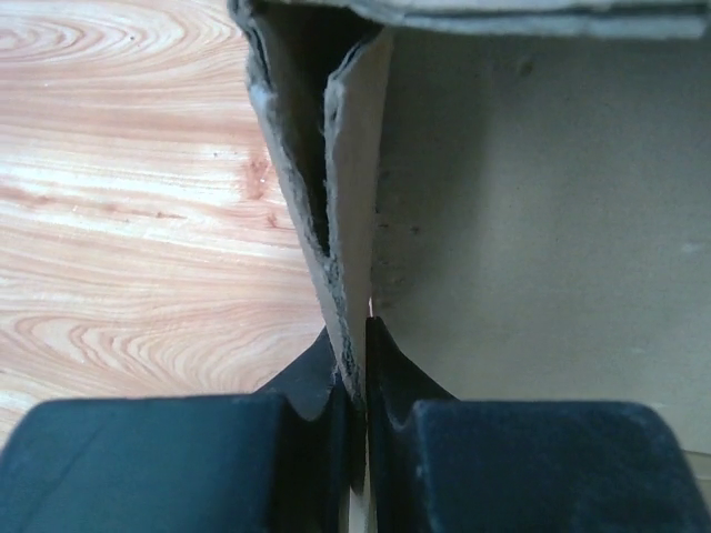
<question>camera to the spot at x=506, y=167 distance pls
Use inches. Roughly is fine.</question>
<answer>about 8 in</answer>
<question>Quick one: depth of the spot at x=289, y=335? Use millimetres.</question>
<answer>about 235 mm</answer>
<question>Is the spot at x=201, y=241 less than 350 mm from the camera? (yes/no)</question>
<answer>yes</answer>
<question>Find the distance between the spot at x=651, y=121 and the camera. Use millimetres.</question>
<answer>about 191 mm</answer>
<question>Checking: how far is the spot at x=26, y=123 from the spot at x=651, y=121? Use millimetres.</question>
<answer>about 389 mm</answer>
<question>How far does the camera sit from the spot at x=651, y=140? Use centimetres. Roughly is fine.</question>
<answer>about 19 cm</answer>
